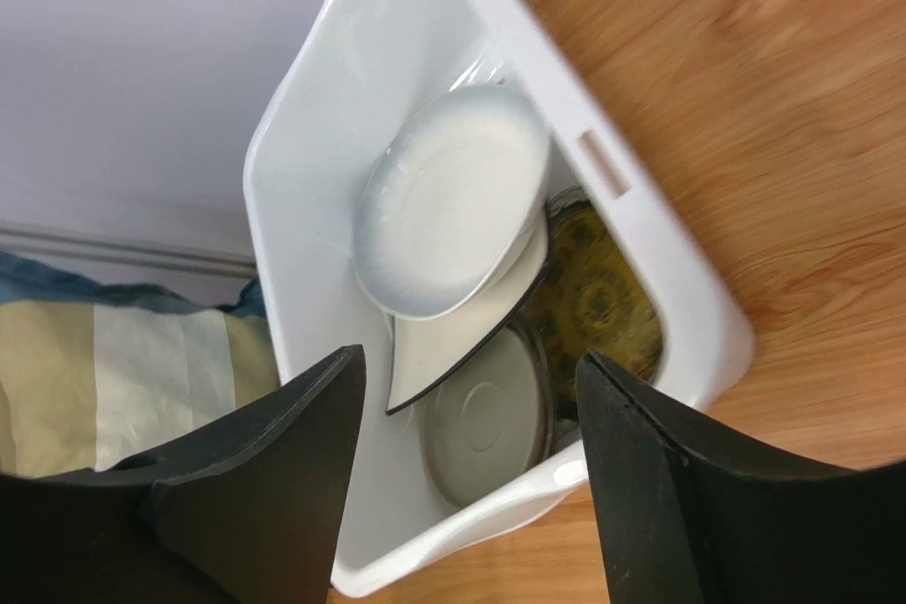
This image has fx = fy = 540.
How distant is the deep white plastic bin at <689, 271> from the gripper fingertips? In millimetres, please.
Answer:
102 millimetres.
